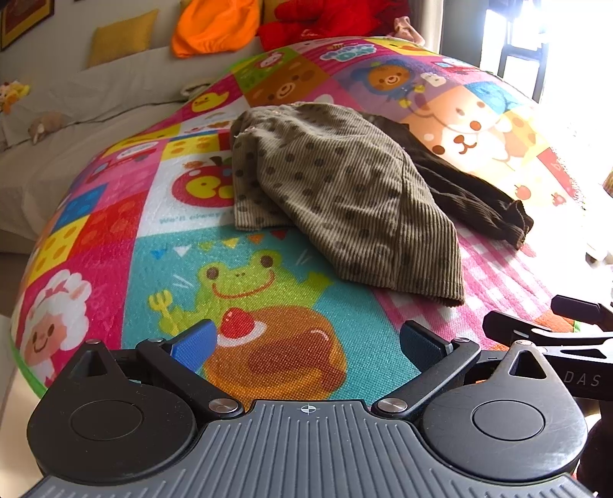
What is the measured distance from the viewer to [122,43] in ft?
2.917

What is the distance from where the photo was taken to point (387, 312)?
20.3cm

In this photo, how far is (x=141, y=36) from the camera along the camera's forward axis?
2.939ft

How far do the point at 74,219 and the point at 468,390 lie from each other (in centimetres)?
44.7

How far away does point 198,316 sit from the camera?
0.191 metres

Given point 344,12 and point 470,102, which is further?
point 344,12

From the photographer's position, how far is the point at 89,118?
0.985 meters

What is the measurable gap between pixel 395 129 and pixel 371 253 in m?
0.306

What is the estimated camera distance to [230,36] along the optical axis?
856mm

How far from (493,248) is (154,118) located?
39.25 inches

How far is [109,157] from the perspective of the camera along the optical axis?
47.5cm

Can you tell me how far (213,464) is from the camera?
0.136 feet

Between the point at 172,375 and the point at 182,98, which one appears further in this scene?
the point at 182,98

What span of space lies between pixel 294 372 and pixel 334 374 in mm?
25

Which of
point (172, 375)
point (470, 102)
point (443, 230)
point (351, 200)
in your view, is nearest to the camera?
point (172, 375)

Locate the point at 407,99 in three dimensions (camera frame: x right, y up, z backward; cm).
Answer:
(18.5, 28.6, -45.6)

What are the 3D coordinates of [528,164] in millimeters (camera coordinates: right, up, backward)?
(350, 142, -340)

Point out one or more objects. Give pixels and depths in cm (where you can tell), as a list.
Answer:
- sofa (77, 115)
- mat (268, 345): 17.8 cm
- garment (345, 199): 25.9 cm
